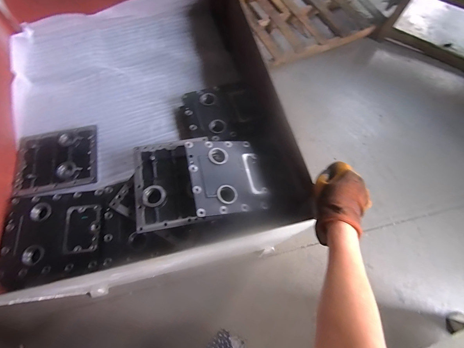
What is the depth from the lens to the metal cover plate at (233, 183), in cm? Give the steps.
Edges: (191, 183), (266, 183)
Actual span across the view ≈ 20.2 cm
Apparent span = 266 − 191 = 75 px
Focal length ≈ 240 px
Depth = focal length × actual span / apparent span = 240 × 20.2 / 75 = 64.6 cm
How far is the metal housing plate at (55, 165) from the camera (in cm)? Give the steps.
Edges: (16, 169), (97, 154)
Actual span across the view ≈ 26.0 cm
Apparent span = √((97 − 16)² + (169 − 154)²) = 82 px
Depth = focal length × actual span / apparent span = 240 × 26.0 / 82 = 76.1 cm
